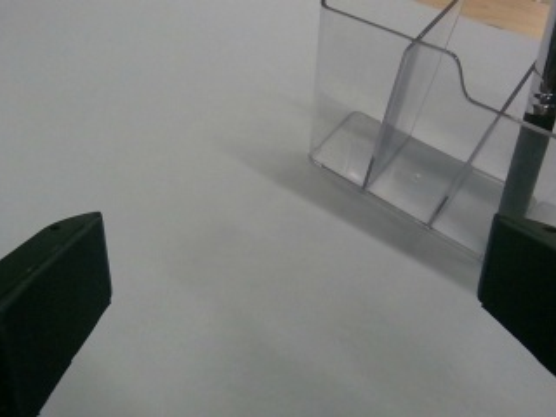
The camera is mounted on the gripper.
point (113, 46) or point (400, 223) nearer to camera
point (400, 223)
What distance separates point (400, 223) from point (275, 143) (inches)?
3.7 inches
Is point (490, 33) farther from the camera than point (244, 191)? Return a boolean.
true
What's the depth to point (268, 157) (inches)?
9.7 inches
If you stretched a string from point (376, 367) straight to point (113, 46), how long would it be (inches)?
12.5 inches
